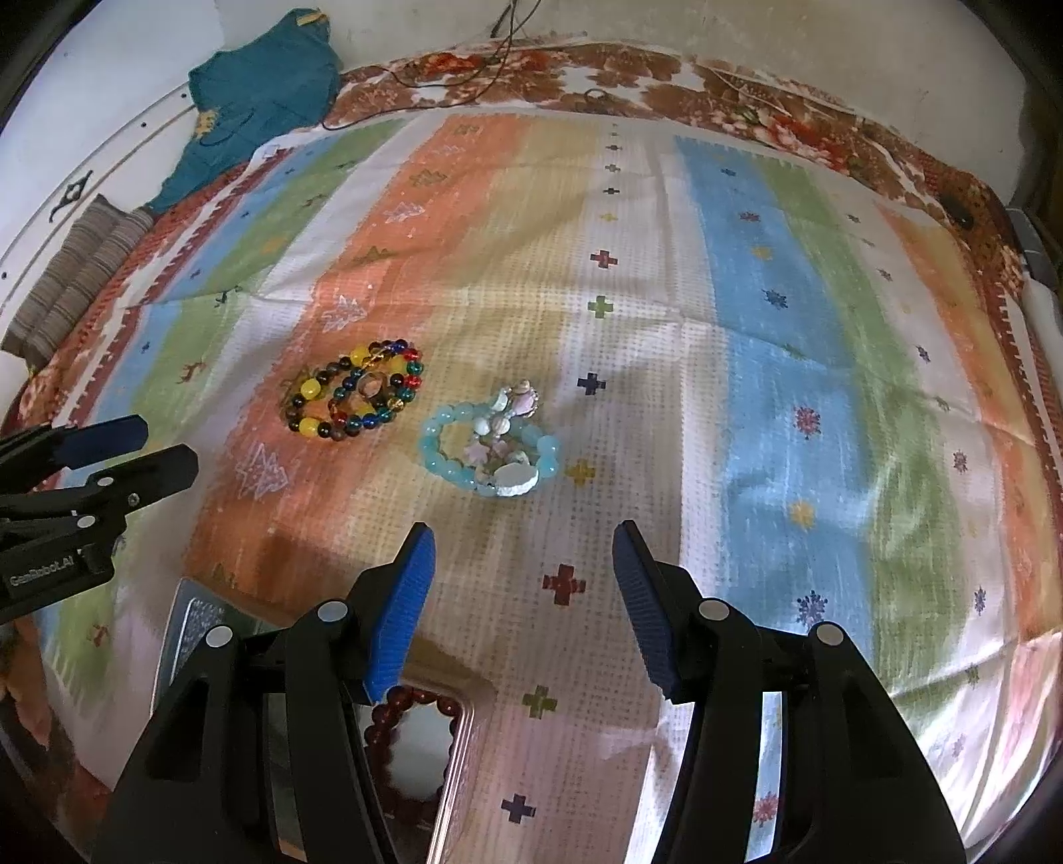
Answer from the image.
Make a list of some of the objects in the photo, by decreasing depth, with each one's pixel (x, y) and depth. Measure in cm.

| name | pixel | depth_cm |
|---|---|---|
| multicolored bead bracelet | [386, 375] | 24.9 |
| multicolored bead bracelet | [506, 454] | 21.8 |

